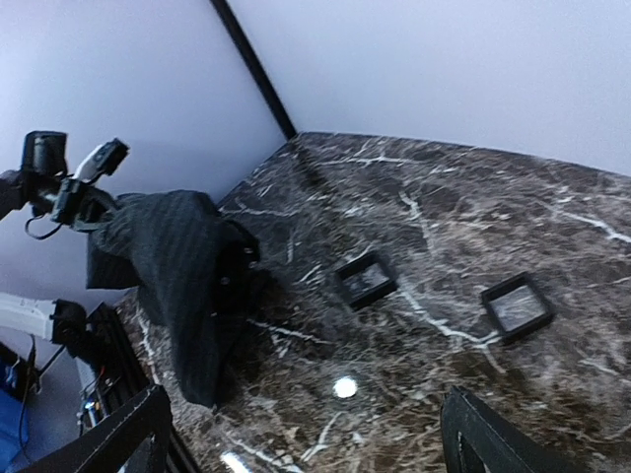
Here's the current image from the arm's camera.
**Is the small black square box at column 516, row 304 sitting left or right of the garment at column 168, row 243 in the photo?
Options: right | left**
right

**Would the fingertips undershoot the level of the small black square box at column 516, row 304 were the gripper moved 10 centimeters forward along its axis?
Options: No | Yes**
Yes

